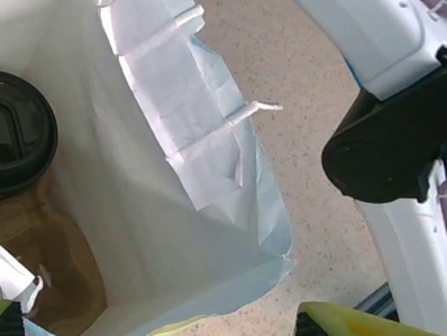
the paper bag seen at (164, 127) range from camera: 0.29 meters
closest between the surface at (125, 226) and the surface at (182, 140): the surface at (182, 140)
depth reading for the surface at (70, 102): 0.37 meters
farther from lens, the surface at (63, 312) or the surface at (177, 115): the surface at (63, 312)
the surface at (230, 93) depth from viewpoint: 0.27 meters
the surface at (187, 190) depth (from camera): 0.29 meters
